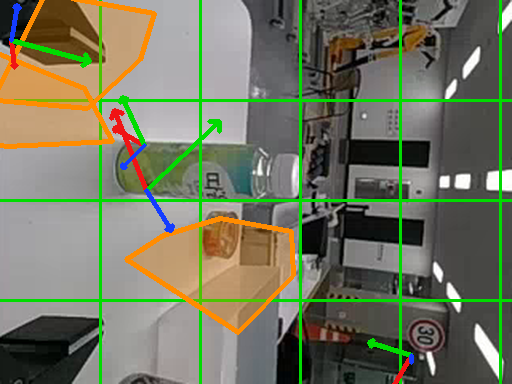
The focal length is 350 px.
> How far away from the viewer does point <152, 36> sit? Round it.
39 cm
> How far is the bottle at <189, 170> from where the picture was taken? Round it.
32 cm
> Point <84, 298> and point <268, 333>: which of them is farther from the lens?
Point <268, 333>
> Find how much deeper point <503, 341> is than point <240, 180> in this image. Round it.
380 cm
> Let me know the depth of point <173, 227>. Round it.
45 cm
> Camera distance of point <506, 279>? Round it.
419 cm
